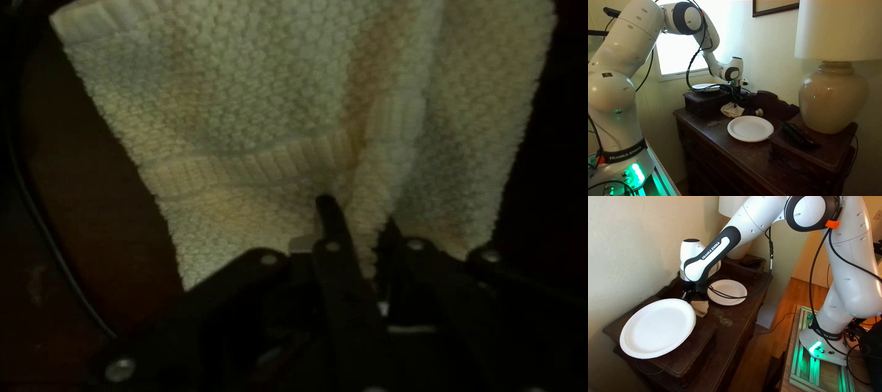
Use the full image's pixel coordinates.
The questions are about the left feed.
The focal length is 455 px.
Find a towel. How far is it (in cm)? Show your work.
Pixel: (254, 82)
Edges: (103, 117), (528, 117)
Span in pixels = 528 - 103 = 425 px
True span ≈ 14.6 cm
Depth = focal length × true span / span in pixels = 455 × 14.6 / 425 = 15.6 cm
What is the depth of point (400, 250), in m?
0.126
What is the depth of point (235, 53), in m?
0.149
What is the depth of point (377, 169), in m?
0.147
